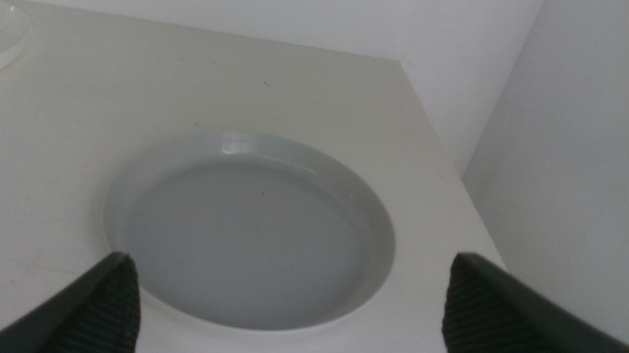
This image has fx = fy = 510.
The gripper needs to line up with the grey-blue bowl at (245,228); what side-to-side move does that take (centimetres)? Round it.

Looks like 2 centimetres left.

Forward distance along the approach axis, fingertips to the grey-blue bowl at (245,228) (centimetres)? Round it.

Approx. 20 centimetres.

